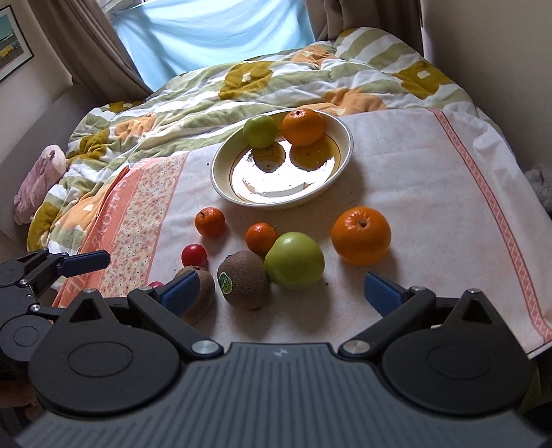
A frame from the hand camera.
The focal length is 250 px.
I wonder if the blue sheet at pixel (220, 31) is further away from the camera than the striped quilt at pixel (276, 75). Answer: Yes
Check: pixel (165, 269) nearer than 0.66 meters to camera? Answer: Yes
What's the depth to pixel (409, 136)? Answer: It's 34.5 centimeters away.
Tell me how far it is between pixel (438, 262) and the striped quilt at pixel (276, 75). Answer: Approximately 87.2 centimeters.
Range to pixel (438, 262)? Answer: The camera is 22.6 centimeters from pixel (438, 262).
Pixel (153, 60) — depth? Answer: The depth is 136.1 centimeters.
